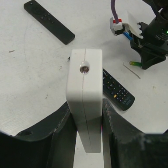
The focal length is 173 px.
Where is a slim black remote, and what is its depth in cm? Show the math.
Pixel: (49, 21)
Edge pixels: (27, 2), (71, 41)
Size in the image = sqrt((71 - 27)**2 + (41 - 2)**2) = 59 px
Actual size ~ 15.3 cm
Depth = focal length * actual size / size in the image = 173 * 15.3 / 59 = 44.9 cm
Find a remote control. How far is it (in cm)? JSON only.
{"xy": [117, 91], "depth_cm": 40.6}
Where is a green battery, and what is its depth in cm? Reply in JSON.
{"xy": [132, 63], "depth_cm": 48.4}
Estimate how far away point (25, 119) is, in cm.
33.1
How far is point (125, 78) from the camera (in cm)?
46.1
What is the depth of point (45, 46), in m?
0.42
